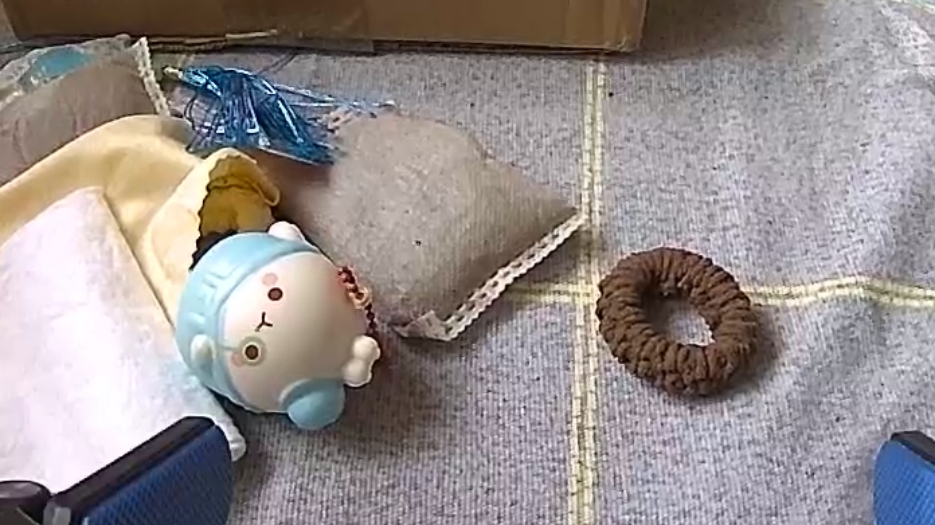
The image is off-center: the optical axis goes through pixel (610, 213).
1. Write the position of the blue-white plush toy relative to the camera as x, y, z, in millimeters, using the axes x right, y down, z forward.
(-68, 29, 232)
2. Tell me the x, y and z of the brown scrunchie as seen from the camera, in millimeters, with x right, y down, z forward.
(25, 21, 282)
